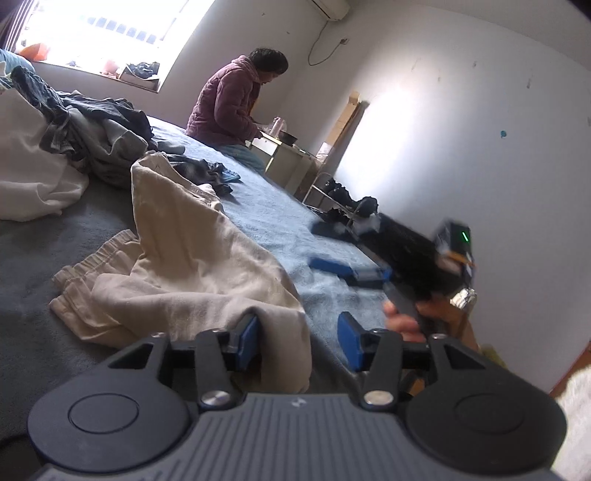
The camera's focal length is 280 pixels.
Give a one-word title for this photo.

Laundry

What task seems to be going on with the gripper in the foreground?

The gripper seems to be handling a piece of clothing on a bed, perhaps to fold it.

Now find how far the seated person located at (236,99) is from point (436,75). Reply in plain English.

Somewhere around 5.1 feet.

Tell me by how much the seated person located at (236,99) is farther from the camera than point (253,195). Reply in plain English.

Something like 1.4 feet.

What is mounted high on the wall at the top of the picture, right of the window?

A white box-shaped unit with a cable hanging below

